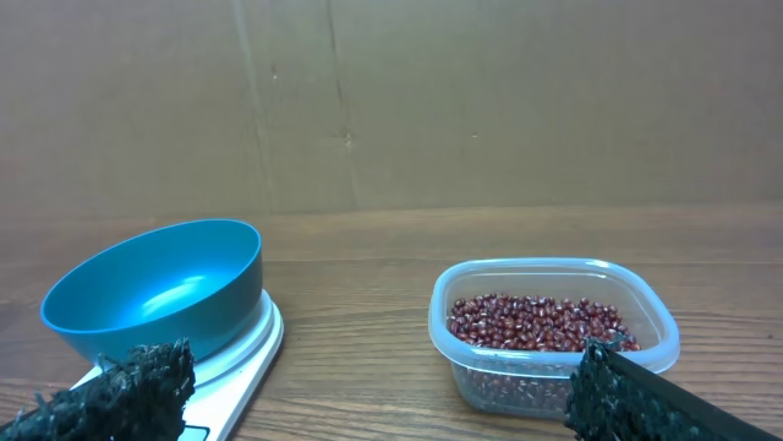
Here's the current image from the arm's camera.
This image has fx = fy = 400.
Question: Which way do you shift the gripper sideways to narrow the gap between it and the glossy blue bowl located at (169, 287)?
A. right
B. left
Answer: B.

Question: In this gripper-camera shot, is the white scale located at (233, 371) positioned more than 60 cm from the fingertips, measured point to point?
A. No
B. Yes
Answer: A.

Question: If the robot picked up the glossy blue bowl located at (169, 287), which way would it have to carry it in the image to reach the white scale located at (233, 371), down or up?
A. down
B. up
Answer: A.

